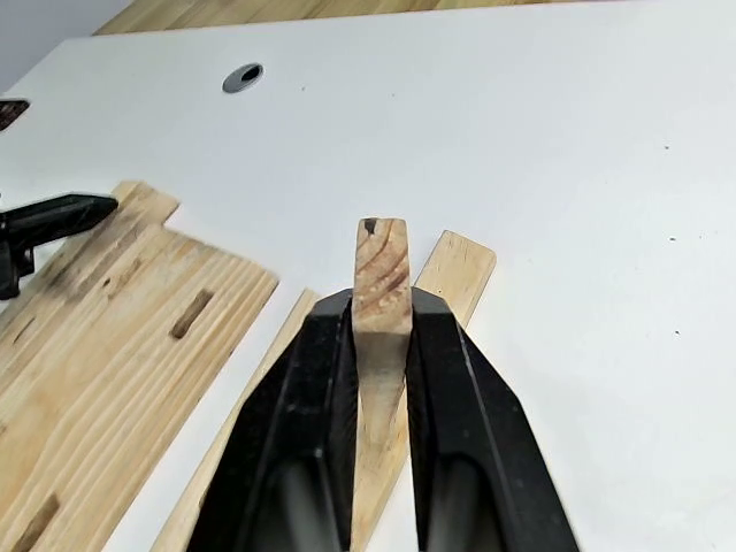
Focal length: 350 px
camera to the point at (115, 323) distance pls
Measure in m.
0.271 metres or so.
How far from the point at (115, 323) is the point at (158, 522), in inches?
About 5.9 inches, straight-line.
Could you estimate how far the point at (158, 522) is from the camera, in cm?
Roughly 19.5 centimetres.
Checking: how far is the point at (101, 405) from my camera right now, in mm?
Roughly 240 millimetres.
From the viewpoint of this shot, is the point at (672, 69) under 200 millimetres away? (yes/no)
no
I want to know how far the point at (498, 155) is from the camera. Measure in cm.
26.4 centimetres, roughly.
